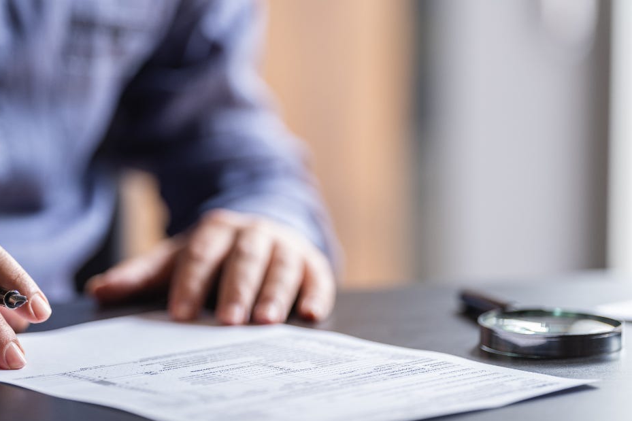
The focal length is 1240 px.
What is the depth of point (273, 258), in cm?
85.9
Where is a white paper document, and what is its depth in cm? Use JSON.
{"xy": [260, 377], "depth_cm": 61.0}
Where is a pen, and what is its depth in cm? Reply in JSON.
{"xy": [1, 294], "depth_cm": 64.8}
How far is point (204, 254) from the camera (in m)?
0.859
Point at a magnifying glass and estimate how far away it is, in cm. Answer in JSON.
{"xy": [540, 329], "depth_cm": 68.2}
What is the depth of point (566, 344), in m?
0.647
